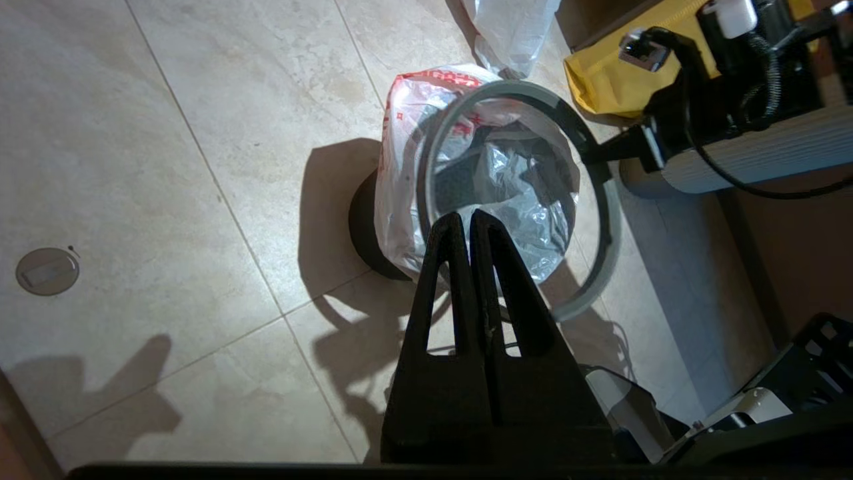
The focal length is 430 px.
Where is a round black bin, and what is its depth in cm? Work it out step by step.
Pixel: (362, 230)
Edge pixels: (358, 187), (386, 277)
Size in pixels = sqrt((386 - 358)**2 + (277 - 187)**2) = 94 px
Actual size ~ 15.6 cm
Depth = focal length * actual size / size in pixels = 430 * 15.6 / 94 = 71.4 cm
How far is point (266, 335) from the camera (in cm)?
63.9
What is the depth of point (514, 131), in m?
0.522
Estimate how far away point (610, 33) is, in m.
0.883
